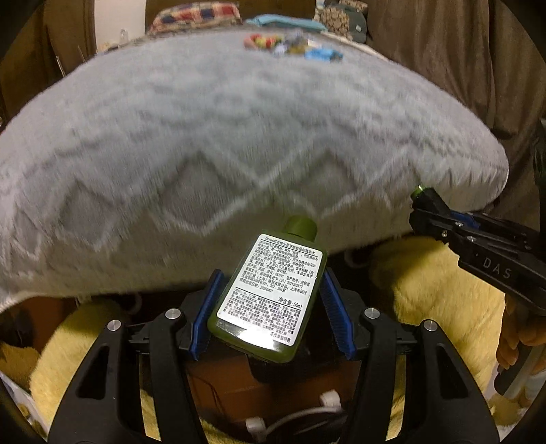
| the small green bottle near (x=269, y=293) grip opening | 38 mm |
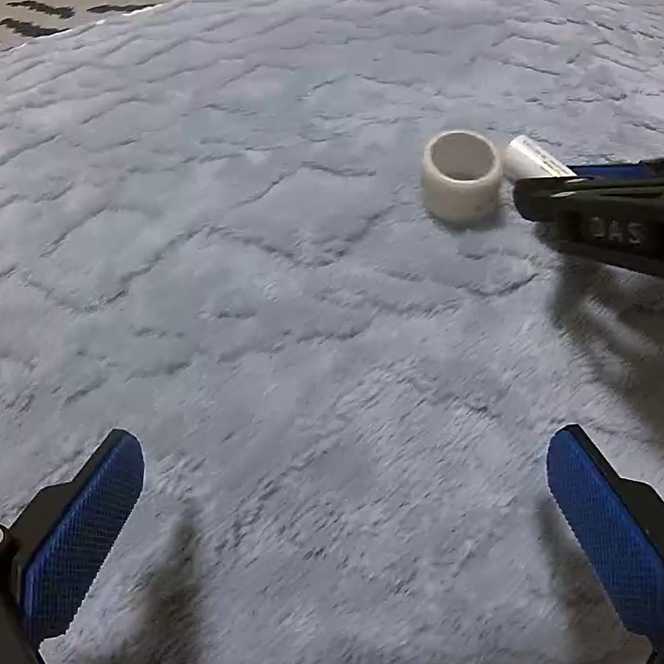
| the white tape roll near (x=461, y=176) grip opening | 33 mm |
